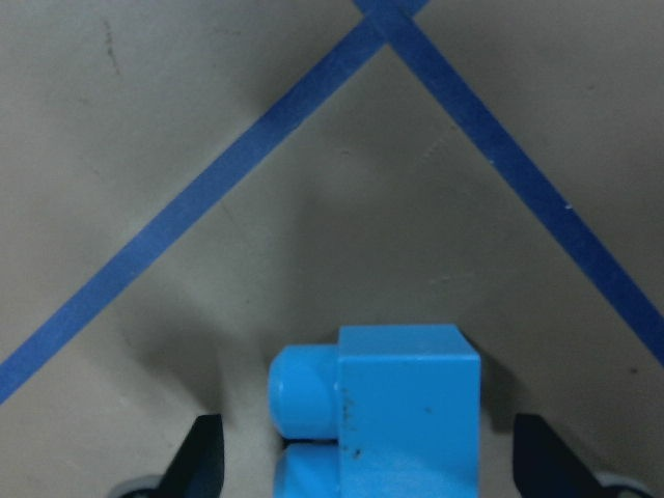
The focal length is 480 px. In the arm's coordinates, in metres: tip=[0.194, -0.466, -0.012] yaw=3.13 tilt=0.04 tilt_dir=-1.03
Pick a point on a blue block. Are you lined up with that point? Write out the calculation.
Blue block: pixel (410, 394)
Where the gripper would land: (372, 423)
Offset right in the picture ≈ 0.009 m
Offset up in the picture ≈ 0.022 m
Picture right, in the arm's axes = (cos(yaw), sin(yaw)) = (cos(3.13), sin(3.13)) = (-1.000, 0.012)
Picture up, in the arm's axes = (-sin(yaw), cos(yaw)) = (-0.012, -1.000)
Move = offset right * picture right + offset up * picture up = 0.009 * (-1.000, 0.012) + 0.022 * (-0.012, -1.000) = (-0.009, -0.022) m
Goal = tip + move = (0.194, -0.466) + (-0.009, -0.022) = (0.185, -0.488) m
Length of the move = sqrt((-0.009)^2 + (-0.022)^2) = 0.024 m
Lined up (within 0.02 m)? 0.024 >= 0.02, so no
